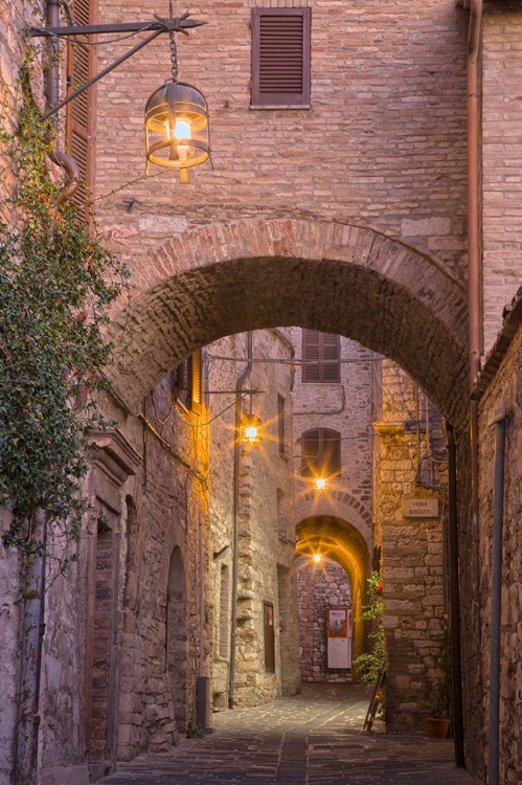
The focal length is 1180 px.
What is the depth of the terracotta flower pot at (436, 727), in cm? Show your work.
Opposite edges: (426, 727), (449, 727)
Actual span ≈ 27.8 cm
Apparent span = 449 − 426 = 23 px
Depth = focal length × actual span / apparent span = 1180 × 27.8 / 23 = 1426.3 cm
